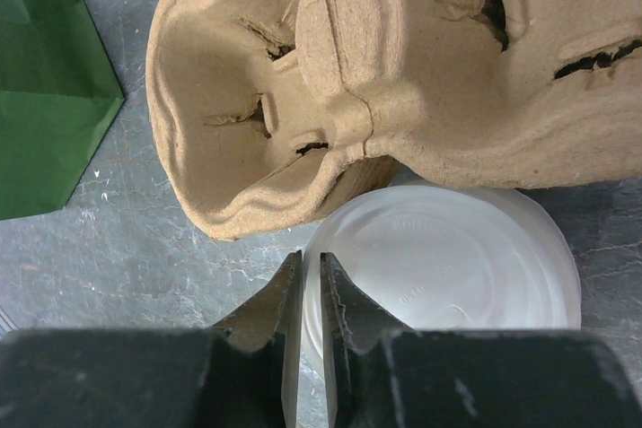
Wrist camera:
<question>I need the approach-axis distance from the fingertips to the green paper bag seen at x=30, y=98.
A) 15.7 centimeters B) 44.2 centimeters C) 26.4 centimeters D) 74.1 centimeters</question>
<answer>A)</answer>
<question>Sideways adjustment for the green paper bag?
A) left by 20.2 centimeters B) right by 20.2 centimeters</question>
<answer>A)</answer>
